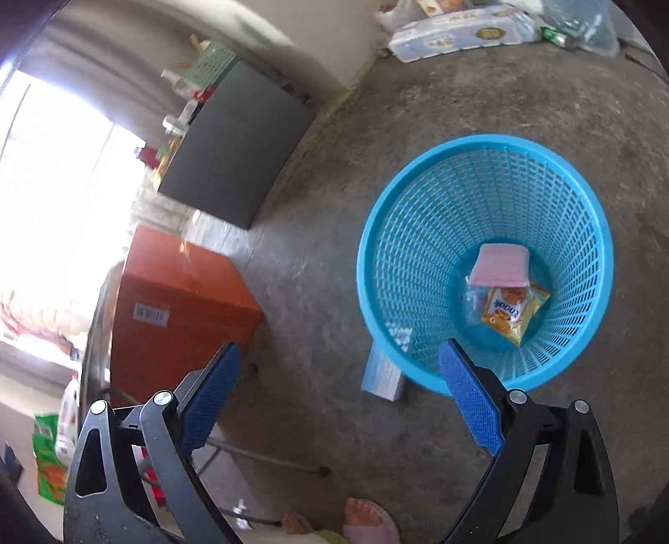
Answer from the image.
For the log: distance between the point at (449, 468) and the point at (448, 212)?
1. 68.4 centimeters
2. 42.5 centimeters
Answer:
2
Say the depth of the point at (448, 212).
1. 96.9 centimeters
2. 56.5 centimeters
3. 19.2 centimeters
4. 33.0 centimeters
Answer:
4
Please determine whether the point at (307, 119) is closer to the camera than the point at (206, 108).
1. Yes
2. No
Answer:
2
Please report the distance between the lens and the point at (449, 468).
1. 9.4 centimeters
2. 17.5 centimeters
3. 32.5 centimeters
4. 5.1 centimeters
Answer:
3
Work out how far the point at (121, 251) is from the camera's viewpoint.
1. 160.5 centimeters
2. 83.9 centimeters
3. 43.9 centimeters
4. 22.9 centimeters
Answer:
1
